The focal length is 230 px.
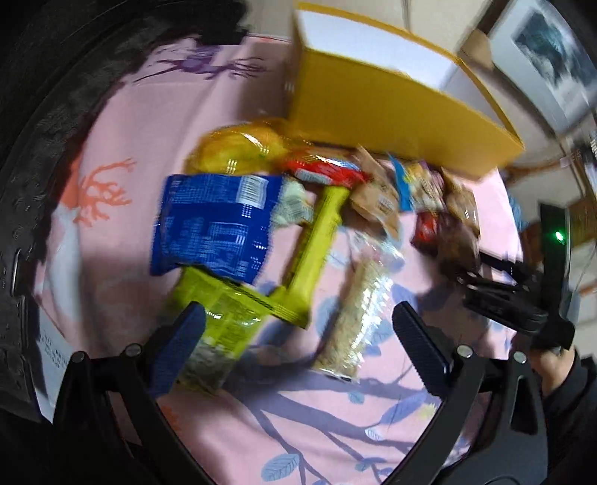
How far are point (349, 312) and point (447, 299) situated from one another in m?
0.131

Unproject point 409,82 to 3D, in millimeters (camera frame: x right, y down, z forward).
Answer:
(95, -131, 144)

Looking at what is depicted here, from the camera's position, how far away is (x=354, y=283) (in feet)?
0.610

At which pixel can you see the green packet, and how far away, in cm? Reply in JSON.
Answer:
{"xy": [224, 313], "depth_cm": 15.9}

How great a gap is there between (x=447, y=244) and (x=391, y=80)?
17.8 cm

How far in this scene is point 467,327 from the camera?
0.204 m

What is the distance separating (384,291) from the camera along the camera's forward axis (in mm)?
189

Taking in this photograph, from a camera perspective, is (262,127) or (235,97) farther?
(235,97)

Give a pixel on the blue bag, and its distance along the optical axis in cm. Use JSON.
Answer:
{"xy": [213, 228], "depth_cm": 15.0}

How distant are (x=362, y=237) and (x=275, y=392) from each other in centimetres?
16.3

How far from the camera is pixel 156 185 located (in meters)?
0.198

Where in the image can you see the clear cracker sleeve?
(358, 317)

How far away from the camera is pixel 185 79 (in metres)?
0.261

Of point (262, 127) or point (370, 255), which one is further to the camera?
point (370, 255)

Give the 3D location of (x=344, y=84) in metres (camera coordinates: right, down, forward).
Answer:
(0.039, -0.126, 0.156)

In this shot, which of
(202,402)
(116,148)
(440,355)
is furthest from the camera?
(116,148)

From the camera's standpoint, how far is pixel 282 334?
6.87 inches

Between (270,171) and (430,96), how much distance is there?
16.6 centimetres

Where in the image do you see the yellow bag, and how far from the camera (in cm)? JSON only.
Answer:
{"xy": [239, 149], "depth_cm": 18.5}

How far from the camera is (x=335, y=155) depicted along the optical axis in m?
0.217

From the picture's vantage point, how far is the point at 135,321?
0.492 feet
